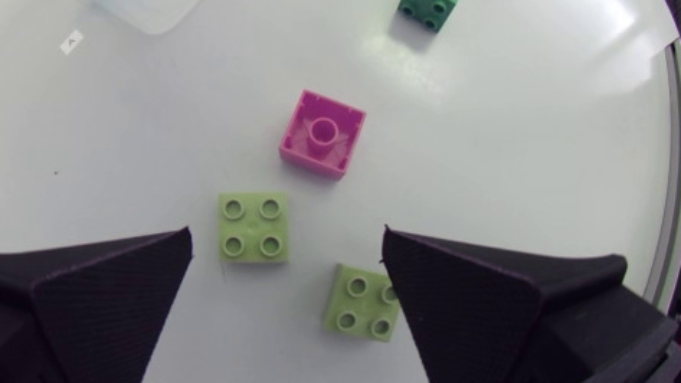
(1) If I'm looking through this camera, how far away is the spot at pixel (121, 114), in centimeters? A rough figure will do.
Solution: I'd estimate 15 cm.
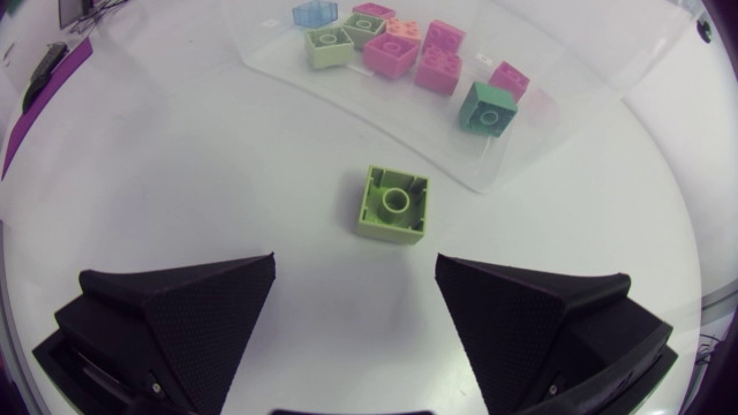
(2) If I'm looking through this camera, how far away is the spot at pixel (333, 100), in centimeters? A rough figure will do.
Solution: I'd estimate 18 cm.
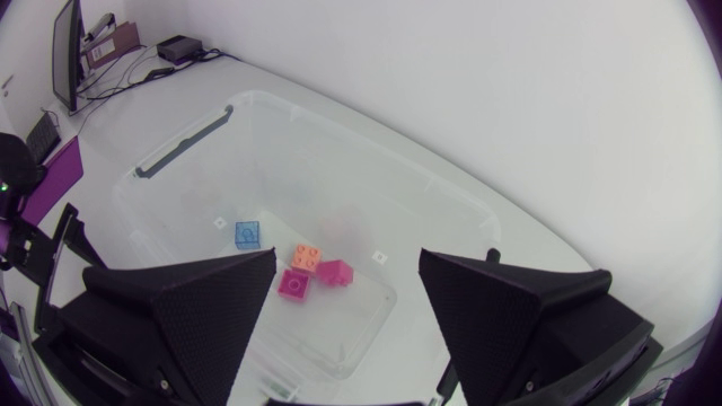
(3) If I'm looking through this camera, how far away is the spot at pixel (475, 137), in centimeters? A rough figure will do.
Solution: I'd estimate 44 cm.
